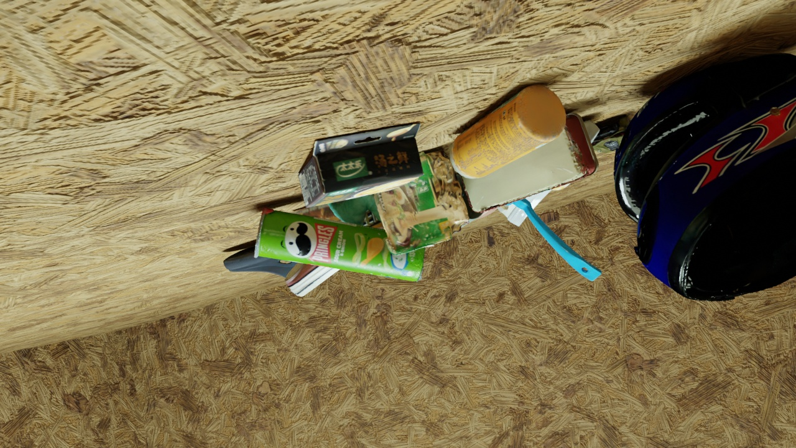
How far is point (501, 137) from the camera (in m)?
0.584
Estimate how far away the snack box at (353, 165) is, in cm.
61.6
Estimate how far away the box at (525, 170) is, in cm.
74.7
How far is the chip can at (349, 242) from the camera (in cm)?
81.0
